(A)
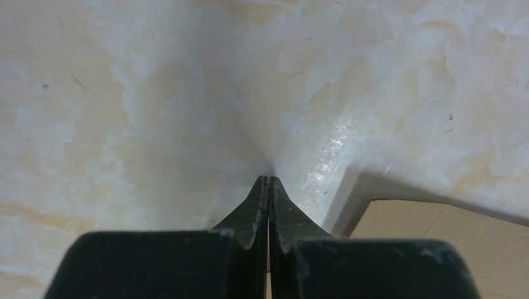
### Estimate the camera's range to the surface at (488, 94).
Roughly 14.1 cm from the viewpoint.

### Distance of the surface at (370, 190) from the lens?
Looks like 15.9 cm.

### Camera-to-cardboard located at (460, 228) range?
It's about 17.4 cm away.

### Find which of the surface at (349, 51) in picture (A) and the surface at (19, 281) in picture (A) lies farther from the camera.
The farther one is the surface at (19, 281) in picture (A).

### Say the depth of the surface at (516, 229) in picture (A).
Maybe 17.6 cm.

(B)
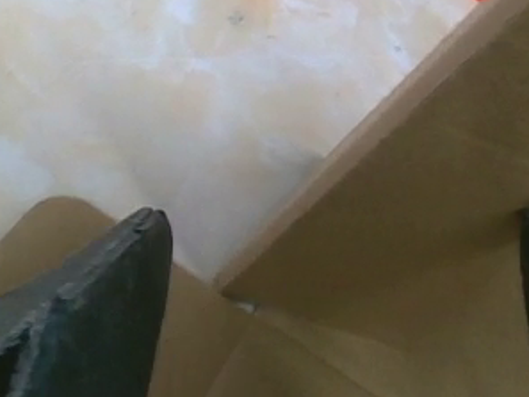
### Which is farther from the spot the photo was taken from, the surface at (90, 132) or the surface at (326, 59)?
I think the surface at (326, 59).

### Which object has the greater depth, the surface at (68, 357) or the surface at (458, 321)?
The surface at (458, 321) is deeper.

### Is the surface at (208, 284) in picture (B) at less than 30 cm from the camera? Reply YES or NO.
YES

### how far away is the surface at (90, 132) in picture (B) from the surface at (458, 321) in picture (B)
My estimate is 10.6 cm.

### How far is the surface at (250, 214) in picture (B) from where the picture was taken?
I'd estimate 21.6 cm.

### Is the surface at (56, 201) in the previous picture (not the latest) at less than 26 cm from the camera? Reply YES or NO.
YES

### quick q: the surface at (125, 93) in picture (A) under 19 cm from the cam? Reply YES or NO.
YES

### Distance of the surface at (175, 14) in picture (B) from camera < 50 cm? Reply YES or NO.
YES

